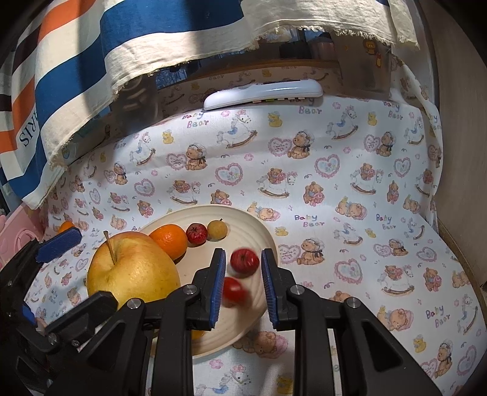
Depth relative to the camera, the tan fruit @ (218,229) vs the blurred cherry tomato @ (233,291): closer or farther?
farther

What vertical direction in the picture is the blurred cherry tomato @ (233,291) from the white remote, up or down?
down

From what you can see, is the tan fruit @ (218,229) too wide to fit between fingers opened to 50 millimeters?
nope

